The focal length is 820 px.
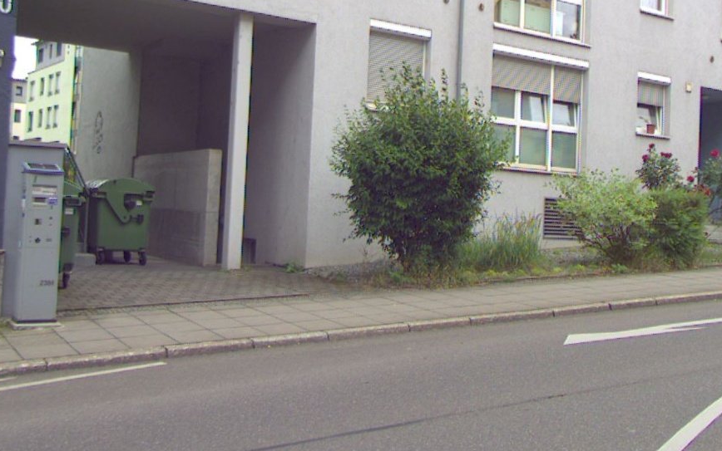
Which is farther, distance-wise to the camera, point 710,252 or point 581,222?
point 710,252

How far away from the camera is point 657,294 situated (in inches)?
478

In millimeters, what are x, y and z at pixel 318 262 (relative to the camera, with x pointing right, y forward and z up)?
(-758, 14270, -605)

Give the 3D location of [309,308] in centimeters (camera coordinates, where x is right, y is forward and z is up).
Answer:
(-64, 1002, -96)

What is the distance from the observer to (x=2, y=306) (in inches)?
358

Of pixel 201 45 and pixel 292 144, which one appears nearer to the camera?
pixel 292 144

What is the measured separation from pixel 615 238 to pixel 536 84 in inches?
152

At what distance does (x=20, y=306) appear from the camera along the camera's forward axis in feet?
28.6

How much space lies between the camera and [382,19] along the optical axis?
1504 cm

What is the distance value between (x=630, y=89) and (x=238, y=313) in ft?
41.7

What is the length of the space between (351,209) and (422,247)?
1.25 m

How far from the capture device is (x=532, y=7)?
17643mm

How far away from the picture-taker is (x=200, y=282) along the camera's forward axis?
11356 millimetres

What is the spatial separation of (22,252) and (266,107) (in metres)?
7.57

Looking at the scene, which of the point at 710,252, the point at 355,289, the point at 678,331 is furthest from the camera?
the point at 710,252

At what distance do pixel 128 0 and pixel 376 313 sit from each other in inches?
303

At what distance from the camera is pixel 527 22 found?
1754 centimetres

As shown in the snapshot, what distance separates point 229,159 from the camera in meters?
13.7

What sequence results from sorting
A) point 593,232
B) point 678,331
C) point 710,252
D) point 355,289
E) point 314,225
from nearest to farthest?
1. point 678,331
2. point 355,289
3. point 314,225
4. point 593,232
5. point 710,252

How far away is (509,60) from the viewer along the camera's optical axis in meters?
17.1

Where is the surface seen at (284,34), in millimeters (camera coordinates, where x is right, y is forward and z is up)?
(-1432, 15013, 3426)

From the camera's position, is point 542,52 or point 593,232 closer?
point 593,232

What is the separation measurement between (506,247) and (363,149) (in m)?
3.39
